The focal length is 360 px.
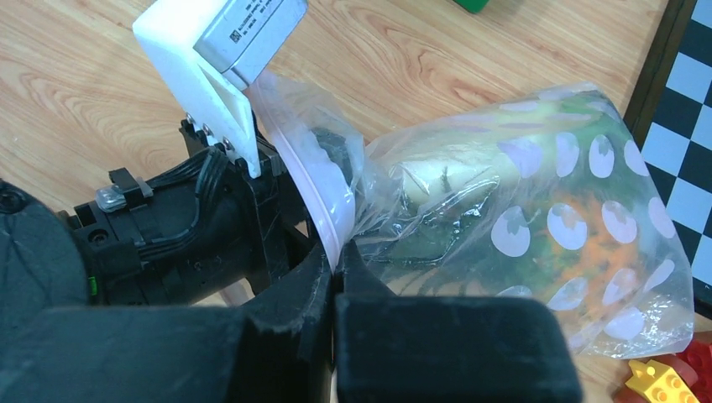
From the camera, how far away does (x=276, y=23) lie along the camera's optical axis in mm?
123

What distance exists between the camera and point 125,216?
0.449 ft

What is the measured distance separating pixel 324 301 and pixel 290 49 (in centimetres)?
29.6

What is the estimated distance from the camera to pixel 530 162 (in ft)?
0.78

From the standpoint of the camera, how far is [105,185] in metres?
0.30

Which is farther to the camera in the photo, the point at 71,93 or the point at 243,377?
the point at 71,93

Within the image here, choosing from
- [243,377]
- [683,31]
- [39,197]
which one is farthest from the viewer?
[683,31]

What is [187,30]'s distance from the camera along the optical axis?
0.357 ft

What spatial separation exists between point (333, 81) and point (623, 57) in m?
0.29

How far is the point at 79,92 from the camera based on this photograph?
30.8cm

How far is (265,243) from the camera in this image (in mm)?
148

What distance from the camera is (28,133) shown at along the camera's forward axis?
30.1 cm

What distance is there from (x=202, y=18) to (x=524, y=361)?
0.12 meters

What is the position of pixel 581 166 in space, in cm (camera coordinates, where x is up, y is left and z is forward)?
(2.3, -16.1, 25.1)

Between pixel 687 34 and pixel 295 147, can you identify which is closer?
pixel 295 147

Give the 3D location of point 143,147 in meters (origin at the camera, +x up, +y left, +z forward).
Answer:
(0.045, 0.178, 0.306)

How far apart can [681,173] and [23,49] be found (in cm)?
57.0

